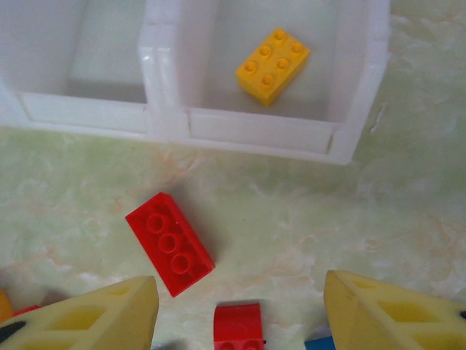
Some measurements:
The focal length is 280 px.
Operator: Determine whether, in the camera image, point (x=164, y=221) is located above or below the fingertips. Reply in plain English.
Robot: In the camera image, point (x=164, y=221) is above the fingertips.
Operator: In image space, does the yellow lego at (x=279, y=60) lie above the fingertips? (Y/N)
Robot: Y.
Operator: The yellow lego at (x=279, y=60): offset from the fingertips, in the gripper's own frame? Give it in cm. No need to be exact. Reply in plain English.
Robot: The TCP reaches the yellow lego at (x=279, y=60) after a tool-frame translation of 3cm to the right, 6cm up and 15cm forward.
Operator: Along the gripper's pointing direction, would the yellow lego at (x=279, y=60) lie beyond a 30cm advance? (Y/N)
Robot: N
